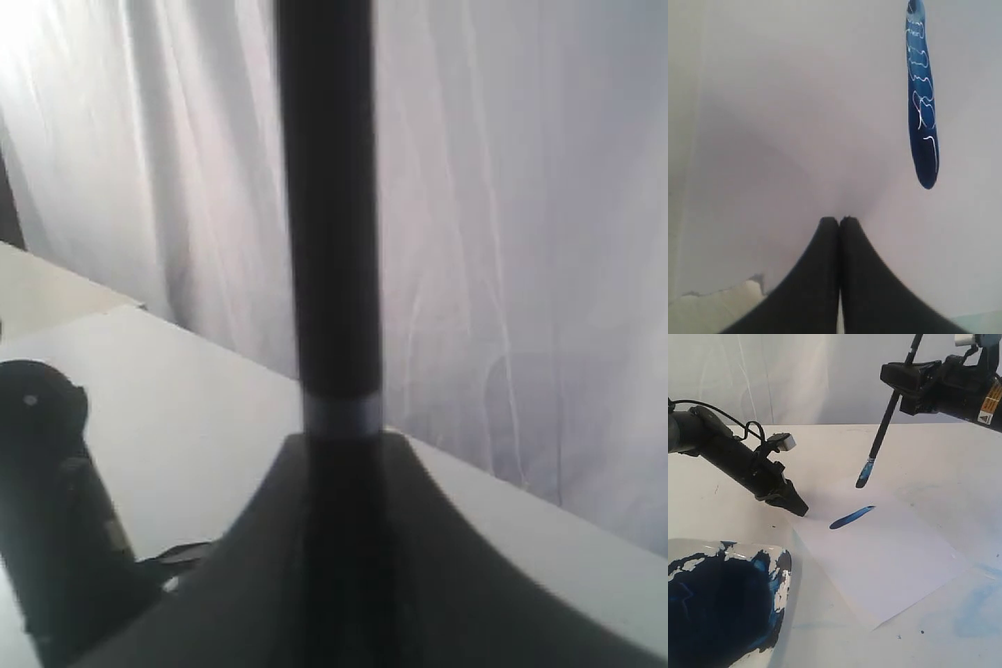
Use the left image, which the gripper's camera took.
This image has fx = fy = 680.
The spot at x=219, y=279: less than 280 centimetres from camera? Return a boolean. true
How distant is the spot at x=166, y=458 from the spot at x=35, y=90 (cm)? 129.7 centimetres
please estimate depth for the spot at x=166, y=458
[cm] 69.7 centimetres
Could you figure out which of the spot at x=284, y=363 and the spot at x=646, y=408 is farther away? the spot at x=284, y=363
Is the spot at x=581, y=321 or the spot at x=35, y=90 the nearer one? the spot at x=581, y=321
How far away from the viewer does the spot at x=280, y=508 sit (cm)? 9.2 centimetres
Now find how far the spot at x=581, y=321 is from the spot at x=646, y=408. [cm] 8.3 centimetres
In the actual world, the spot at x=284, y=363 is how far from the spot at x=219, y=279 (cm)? 21.7 centimetres
